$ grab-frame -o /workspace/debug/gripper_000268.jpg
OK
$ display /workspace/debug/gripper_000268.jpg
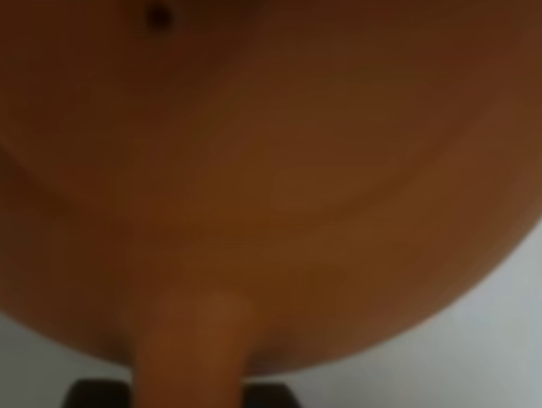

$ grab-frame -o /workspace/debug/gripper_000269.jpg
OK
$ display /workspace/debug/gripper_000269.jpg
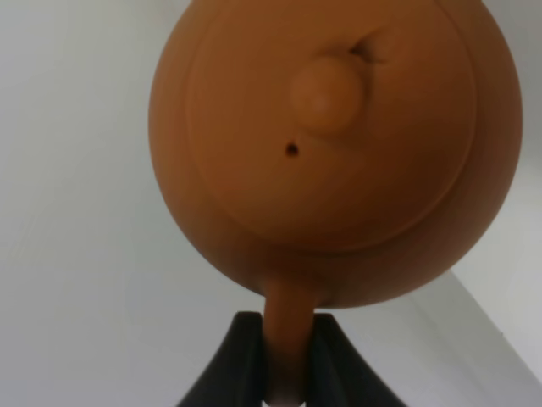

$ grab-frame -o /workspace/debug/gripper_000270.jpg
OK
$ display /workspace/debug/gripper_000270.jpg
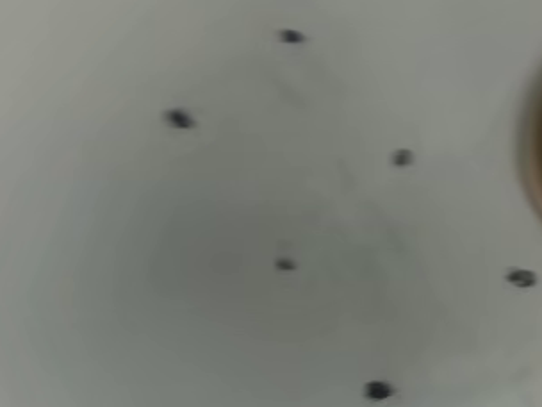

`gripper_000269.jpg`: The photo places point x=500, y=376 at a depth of 29.6 centimetres.
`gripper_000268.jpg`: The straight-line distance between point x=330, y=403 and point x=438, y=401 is 1.5 centimetres.
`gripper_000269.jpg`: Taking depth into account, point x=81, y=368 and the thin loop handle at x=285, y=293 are 28.3 centimetres apart.
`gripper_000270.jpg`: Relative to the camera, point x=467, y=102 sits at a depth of 41.9 centimetres.
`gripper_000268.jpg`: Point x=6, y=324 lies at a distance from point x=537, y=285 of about 8.0 centimetres.
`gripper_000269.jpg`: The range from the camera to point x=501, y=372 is 29.5 centimetres.
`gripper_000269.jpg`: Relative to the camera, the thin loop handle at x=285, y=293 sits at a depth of 9.8 centimetres.
